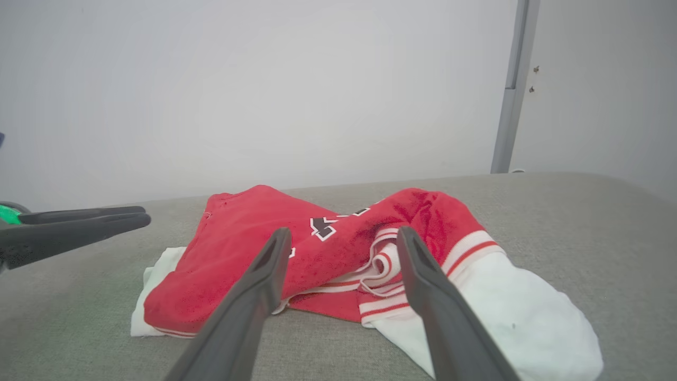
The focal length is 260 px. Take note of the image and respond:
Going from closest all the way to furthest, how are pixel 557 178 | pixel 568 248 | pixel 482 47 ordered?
1. pixel 568 248
2. pixel 557 178
3. pixel 482 47

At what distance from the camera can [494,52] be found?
1.572 feet

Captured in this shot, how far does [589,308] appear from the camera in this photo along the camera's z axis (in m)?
0.189

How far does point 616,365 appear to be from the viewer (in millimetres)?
153

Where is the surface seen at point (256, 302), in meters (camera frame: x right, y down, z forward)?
(-0.024, 0.033, 0.076)

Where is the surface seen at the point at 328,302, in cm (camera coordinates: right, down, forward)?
(-0.7, 9.0, 21.0)

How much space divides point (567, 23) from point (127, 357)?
0.815 meters

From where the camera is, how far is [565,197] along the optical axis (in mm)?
321

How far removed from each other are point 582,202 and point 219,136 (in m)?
0.652

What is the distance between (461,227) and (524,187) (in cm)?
23.1

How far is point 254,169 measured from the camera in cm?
63.4

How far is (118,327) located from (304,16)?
20.66 inches

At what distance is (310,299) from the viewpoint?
0.214m

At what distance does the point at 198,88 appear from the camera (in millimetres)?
551

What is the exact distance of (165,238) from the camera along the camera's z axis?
1.141 ft

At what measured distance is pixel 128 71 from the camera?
54.1 centimetres

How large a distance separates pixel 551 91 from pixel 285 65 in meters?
0.562

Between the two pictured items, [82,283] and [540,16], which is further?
[540,16]

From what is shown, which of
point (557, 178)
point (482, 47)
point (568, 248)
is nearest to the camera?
point (568, 248)

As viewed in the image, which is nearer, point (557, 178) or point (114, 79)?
point (557, 178)

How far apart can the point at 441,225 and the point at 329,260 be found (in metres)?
0.092

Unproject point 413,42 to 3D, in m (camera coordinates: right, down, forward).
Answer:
(0.143, -0.277, 0.484)

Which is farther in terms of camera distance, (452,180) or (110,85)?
(110,85)
